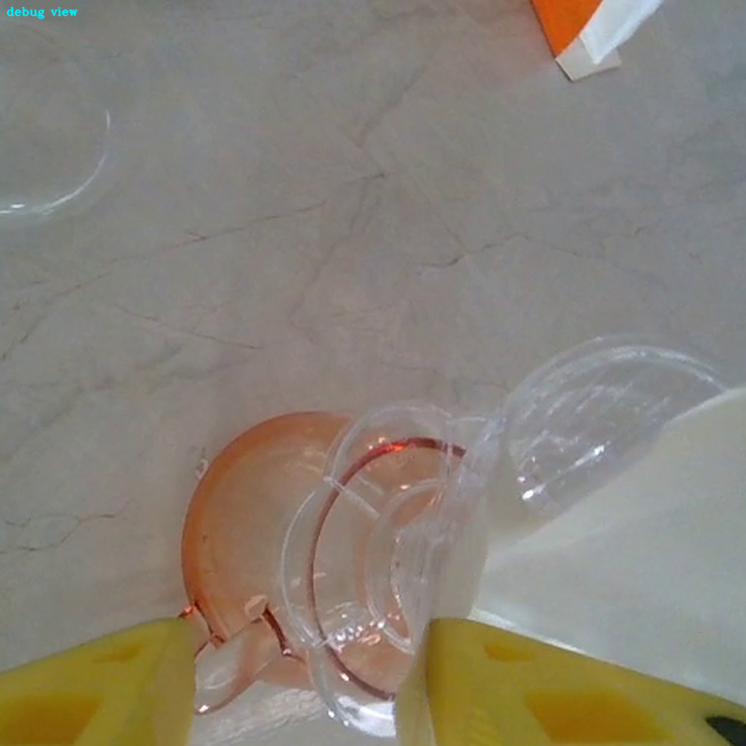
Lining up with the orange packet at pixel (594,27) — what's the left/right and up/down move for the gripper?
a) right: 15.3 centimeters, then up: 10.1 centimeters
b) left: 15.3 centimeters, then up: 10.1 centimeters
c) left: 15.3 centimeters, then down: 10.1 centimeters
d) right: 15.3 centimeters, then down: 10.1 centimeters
a
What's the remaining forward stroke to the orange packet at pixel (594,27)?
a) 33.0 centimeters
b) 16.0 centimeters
a
